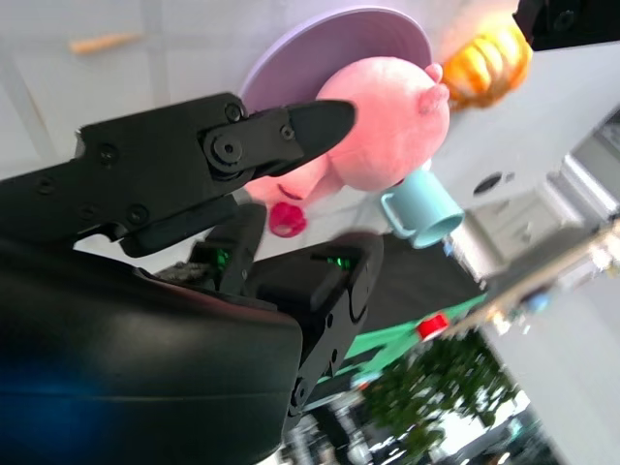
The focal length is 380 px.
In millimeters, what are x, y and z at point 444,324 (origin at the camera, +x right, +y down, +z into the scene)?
(356, 240, 1032)

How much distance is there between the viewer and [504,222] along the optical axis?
5.409ft

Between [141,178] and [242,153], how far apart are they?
2.3 cm

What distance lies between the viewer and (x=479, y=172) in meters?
0.63

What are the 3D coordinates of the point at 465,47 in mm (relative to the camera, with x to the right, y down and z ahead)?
(148, -182, 367)

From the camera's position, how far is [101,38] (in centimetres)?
23.9

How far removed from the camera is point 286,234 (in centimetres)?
33.2

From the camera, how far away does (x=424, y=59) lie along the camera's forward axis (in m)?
0.33

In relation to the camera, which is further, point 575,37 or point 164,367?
point 575,37

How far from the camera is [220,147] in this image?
3.22 inches

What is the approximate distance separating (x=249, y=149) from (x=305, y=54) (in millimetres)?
243

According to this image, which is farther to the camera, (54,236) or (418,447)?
(418,447)

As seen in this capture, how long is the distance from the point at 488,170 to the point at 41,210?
26.63 inches

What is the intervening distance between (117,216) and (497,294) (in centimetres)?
191.6

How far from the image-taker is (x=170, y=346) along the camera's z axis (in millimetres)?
63

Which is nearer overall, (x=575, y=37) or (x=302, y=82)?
(x=575, y=37)

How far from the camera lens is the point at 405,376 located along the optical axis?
3637mm

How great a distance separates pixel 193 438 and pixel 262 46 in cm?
28.6

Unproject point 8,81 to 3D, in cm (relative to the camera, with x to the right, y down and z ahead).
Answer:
(-19.1, -9.6, 23.7)

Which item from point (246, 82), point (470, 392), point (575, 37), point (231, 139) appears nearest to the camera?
point (231, 139)

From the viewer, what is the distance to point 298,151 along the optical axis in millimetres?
97

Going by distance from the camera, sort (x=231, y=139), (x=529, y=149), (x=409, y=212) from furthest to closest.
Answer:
(x=529, y=149), (x=409, y=212), (x=231, y=139)
